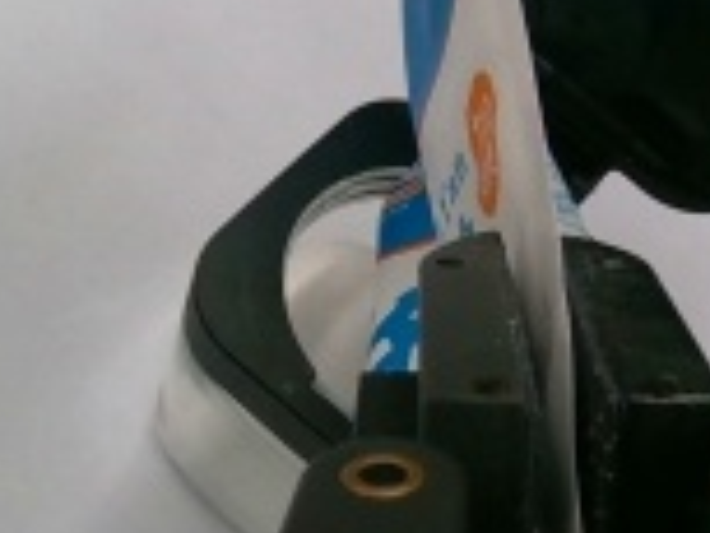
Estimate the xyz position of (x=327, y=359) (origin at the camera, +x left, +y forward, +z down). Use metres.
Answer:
(0.005, 0.182, 0.017)

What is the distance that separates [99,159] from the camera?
0.280 metres

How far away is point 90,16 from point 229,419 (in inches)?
6.15

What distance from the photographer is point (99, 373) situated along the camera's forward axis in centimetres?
25.2

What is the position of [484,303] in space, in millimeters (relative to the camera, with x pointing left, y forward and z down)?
(-13, 98, 4)

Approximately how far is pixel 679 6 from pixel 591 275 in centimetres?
10.1

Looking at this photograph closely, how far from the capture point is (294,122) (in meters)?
0.303

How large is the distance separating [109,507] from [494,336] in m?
0.169

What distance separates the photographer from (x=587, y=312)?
0.310 feet

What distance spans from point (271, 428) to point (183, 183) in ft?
0.380

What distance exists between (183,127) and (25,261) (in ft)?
0.197

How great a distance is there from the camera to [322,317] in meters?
0.187

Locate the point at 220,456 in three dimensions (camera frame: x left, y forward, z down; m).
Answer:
(0.028, 0.213, 0.040)

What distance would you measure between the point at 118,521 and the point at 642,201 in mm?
191

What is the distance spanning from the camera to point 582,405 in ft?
0.289

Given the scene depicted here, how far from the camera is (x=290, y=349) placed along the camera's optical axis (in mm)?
179

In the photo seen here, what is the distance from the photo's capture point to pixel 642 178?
20.7cm

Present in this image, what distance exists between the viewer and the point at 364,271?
0.648ft
